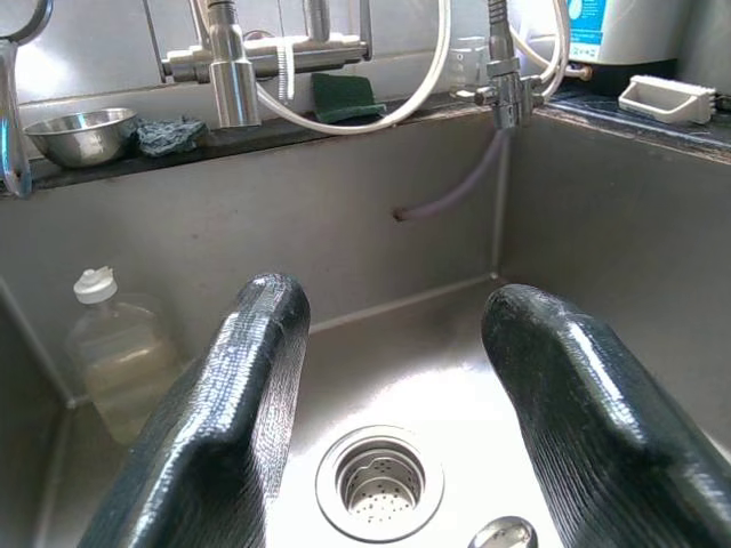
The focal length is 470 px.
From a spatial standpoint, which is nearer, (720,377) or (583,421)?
(583,421)

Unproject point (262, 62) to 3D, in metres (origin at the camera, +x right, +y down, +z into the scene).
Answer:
(-0.091, -0.186, 0.397)

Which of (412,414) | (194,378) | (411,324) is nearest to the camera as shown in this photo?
(194,378)

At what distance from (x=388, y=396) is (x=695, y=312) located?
28.0cm

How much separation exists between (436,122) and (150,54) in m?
0.276

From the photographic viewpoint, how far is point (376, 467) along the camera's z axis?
41.1cm

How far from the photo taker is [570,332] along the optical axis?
7.1cm

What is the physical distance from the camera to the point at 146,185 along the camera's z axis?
0.399m

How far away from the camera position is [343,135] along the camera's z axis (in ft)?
1.440

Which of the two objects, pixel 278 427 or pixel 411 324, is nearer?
pixel 278 427

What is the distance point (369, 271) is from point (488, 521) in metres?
0.284

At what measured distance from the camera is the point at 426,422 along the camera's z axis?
1.463 ft

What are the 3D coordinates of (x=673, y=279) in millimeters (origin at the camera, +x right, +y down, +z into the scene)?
(250, 3, 371)

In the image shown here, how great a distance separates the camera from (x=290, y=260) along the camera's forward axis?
492 millimetres

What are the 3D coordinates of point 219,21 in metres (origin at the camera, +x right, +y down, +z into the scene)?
(-0.075, -0.131, 0.234)

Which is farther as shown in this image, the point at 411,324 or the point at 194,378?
the point at 411,324

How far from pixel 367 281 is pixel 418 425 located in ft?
0.586

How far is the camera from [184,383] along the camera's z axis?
0.063 meters

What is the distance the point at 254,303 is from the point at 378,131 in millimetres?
408

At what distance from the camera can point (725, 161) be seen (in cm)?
31.5

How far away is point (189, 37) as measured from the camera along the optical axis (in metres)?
0.390

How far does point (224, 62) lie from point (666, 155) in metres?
0.328

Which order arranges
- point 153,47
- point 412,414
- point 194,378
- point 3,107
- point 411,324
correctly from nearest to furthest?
1. point 194,378
2. point 3,107
3. point 153,47
4. point 412,414
5. point 411,324
